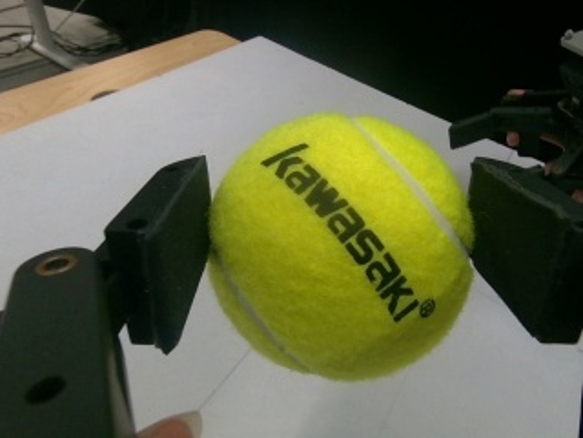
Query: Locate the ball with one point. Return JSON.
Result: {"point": [339, 245]}
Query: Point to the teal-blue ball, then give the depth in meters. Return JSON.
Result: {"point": null, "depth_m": null}
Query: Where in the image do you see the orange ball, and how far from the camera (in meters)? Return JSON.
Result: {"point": null, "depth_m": null}
